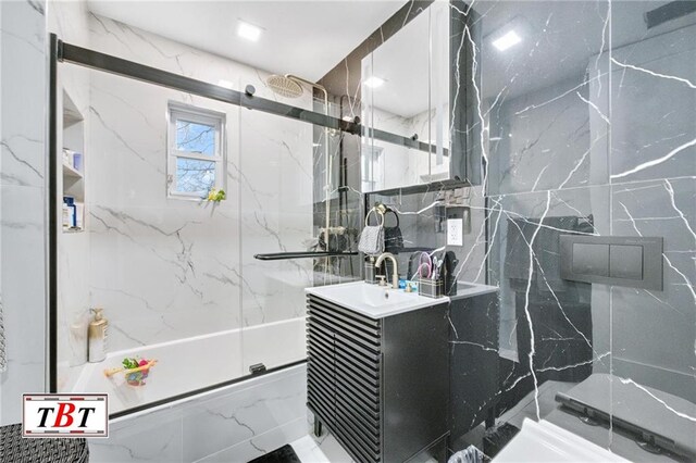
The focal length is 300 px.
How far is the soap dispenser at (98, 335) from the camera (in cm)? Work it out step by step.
Endpoints: (98, 308), (95, 362)
Actual size ≈ 33.2 cm
Size in the image = sqrt((98 - 95)^2 + (362 - 308)^2) = 54 px
Depth = focal length * actual size / size in the image = 300 * 33.2 / 54 = 184.4 cm
